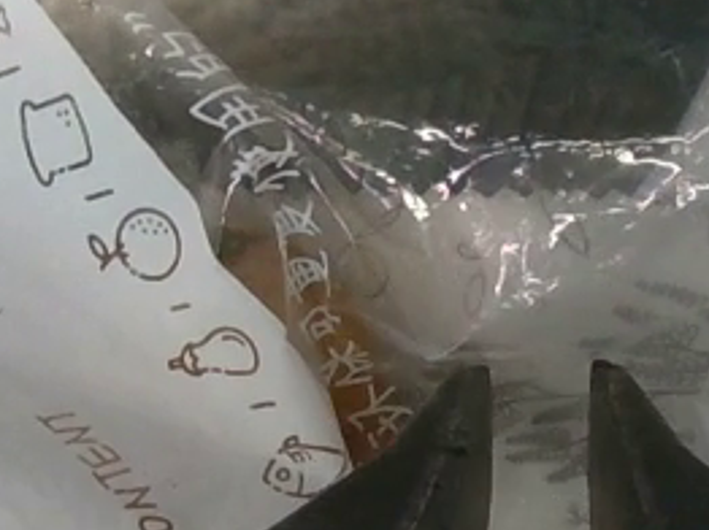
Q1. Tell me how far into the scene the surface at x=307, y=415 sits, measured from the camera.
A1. 14 centimetres.

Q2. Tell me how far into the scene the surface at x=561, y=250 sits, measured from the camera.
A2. 15 centimetres.

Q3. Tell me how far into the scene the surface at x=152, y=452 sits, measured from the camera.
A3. 14 centimetres.

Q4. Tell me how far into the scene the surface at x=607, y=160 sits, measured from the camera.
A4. 14 centimetres.

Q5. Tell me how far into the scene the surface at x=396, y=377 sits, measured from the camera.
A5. 17 centimetres.

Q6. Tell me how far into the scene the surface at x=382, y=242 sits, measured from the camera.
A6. 16 centimetres.

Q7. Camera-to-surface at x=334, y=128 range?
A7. 15 centimetres.

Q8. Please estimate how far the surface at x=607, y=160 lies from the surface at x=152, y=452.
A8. 7 centimetres.

